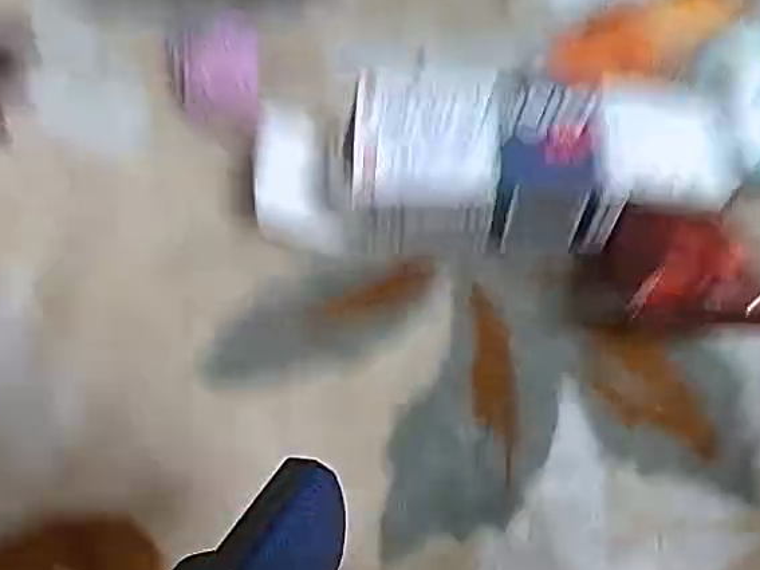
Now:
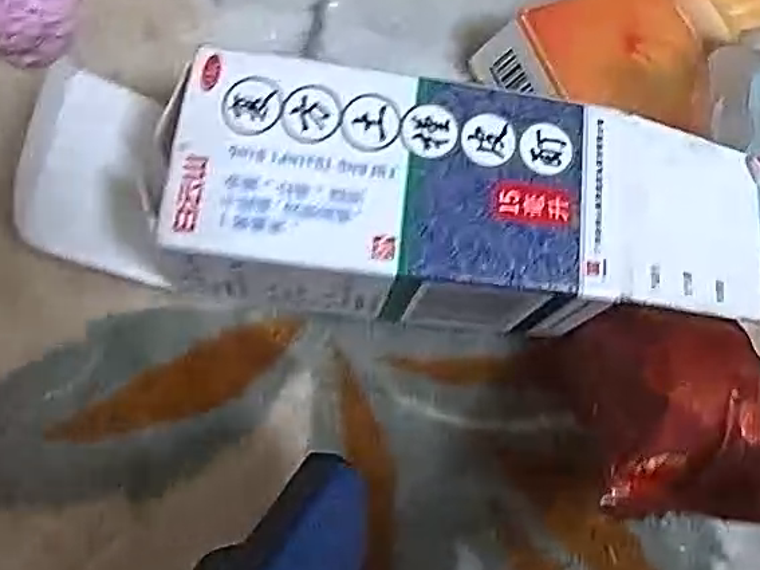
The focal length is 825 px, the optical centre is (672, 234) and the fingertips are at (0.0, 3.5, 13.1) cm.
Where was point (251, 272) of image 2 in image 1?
[409, 216]
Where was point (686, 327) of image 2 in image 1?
[676, 217]
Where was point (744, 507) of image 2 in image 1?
[736, 312]
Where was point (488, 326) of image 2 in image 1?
[559, 240]
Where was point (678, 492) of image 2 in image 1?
[680, 310]
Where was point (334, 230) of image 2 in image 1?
[459, 174]
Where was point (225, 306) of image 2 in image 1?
[387, 254]
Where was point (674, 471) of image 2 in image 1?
[683, 289]
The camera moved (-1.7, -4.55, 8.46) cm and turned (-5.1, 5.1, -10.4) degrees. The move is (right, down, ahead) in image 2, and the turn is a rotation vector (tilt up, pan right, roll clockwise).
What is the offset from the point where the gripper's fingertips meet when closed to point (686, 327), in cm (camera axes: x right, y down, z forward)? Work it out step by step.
In image 1: (676, 217)
Lens distortion: small
Corrected for the turn = (676, 217) rotated by (5.1, -5.1, 10.4) degrees = (612, 138)
Parallax in y = 138 − 327 = -189 px
Pixels from centre = 138 − 234 = -96 px
Depth = (focal length × move down − pixels from centre × move ahead) ÷ parallax = (825 × (-4.55) − (-96) × 8.46) ÷ (-189) = (-3753.75 − (-812.16)) ÷ (-189) = -2941.59 ÷ (-189) = 15.6 cm
Right of the camera = (x − centre x) × depth ÷ focal length = (686 − 672) × 15.6 ÷ 825 = 0.3 cm
Down from the camera = (y − centre y) × depth ÷ focal length = (327 − 234) × 15.6 ÷ 825 = 1.8 cm
Offset = (right, down, depth) − fingertips = (0.3, 1.8, 15.6) − (0.0, 3.5, 13.1) = (0.3, -1.7, 2.5) cm
Between the fingers? no
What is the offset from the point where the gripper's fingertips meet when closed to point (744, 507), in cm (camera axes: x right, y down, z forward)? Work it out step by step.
In image 1: (736, 312)
Lens distortion: small
Corrected for the turn = (736, 312) rotated by (5.1, -5.1, 10.4) degrees = (654, 242)
Parallax in y = 242 − 507 = -265 px
Pixels from centre = 242 − 234 = 8 px
Depth = (focal length × move down − pixels from centre × move ahead) ÷ parallax = (825 × (-4.55) − 8 × 8.46) ÷ (-265) = (-3753.75 − 67.68) ÷ (-265) = -3821.43 ÷ (-265) = 14.4 cm
Right of the camera ≈ 1.3 cm
Down from the camera ≈ 5.0 cm
Offset = (right, down, depth) − fingertips = (1.3, 5.0, 14.4) − (0.0, 3.5, 13.1) = (1.3, 1.5, 1.3) cm
Between the fingers? maybe
